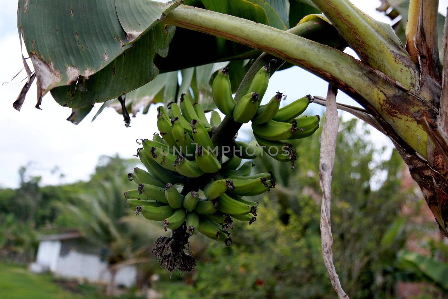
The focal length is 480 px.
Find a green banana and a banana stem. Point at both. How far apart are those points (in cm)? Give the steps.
Green banana: at (223, 92), depth ≈ 130.5 cm
Banana stem: at (324, 67), depth ≈ 127.7 cm
Offset across the image ≈ 27.4 cm
Depth offset = 130.5 − 127.7 = 2.8 cm
Straight-line distance = √(offset across the image² + depth offset²) = √(27.4² + 2.8²) = 27.5 cm
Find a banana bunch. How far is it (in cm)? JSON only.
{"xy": [210, 167], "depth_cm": 126.4}
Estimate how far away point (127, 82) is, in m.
1.43
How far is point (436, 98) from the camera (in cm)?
130.1
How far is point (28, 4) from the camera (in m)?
1.29
